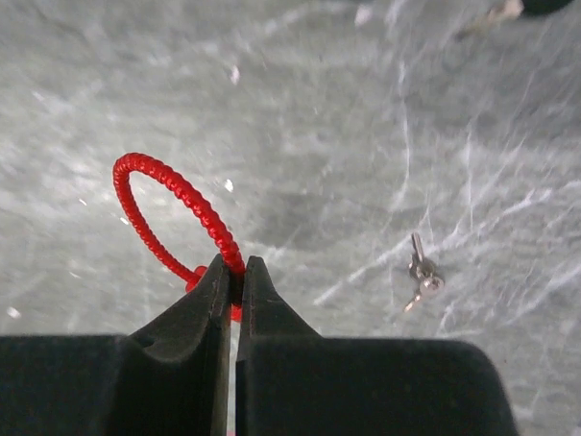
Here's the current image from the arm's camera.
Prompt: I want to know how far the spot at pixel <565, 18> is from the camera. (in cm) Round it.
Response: 21

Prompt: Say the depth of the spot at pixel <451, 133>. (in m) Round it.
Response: 0.24

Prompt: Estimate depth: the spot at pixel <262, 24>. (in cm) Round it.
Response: 22

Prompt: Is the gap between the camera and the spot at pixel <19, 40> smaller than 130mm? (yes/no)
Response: No

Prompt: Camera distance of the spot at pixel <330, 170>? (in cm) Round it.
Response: 25

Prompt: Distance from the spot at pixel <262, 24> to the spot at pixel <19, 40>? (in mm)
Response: 150

